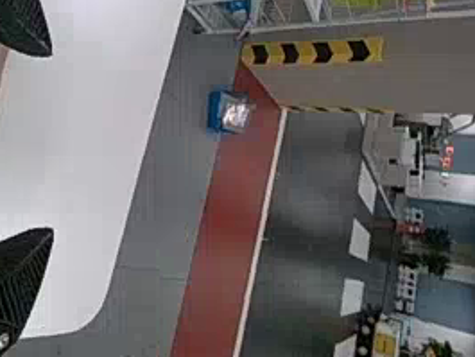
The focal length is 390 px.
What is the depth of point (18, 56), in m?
0.315
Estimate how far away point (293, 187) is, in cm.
349.8
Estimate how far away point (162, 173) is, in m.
1.827
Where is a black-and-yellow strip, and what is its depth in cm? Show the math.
Pixel: (357, 49)
Edge pixels: (242, 55), (382, 49)
Apparent size = sqrt((382 - 242)^2 + (55 - 49)^2) = 140 px
Physical size ≈ 79.3 cm
Depth = focal length * physical size / apparent size = 390 * 79.3 / 140 = 220.9 cm
